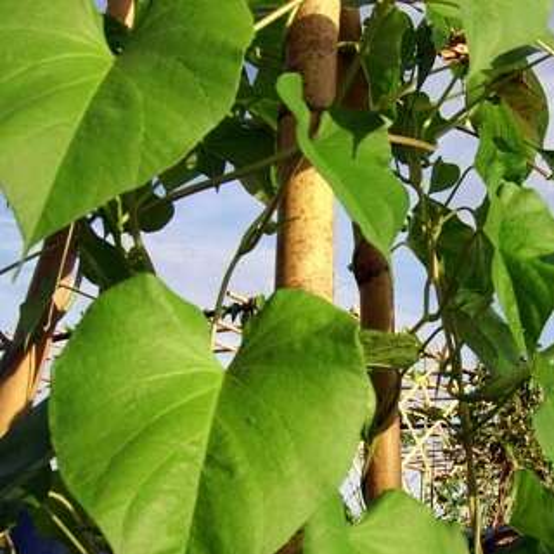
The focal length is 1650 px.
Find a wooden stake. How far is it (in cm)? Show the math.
Pixel: (374, 307)
Opposite edges: (350, 9), (388, 487)
Span in the image = √((388 − 350)² + (487 − 9)²) = 480 px
Actual span ≈ 31.1 cm
Distance from the camera = focal length × actual span / span in the image = 1650 × 31.1 / 480 = 106.9 cm
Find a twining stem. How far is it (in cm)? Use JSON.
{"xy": [452, 359], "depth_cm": 107.1}
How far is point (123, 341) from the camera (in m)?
0.809
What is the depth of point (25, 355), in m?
1.086
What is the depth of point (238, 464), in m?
0.776
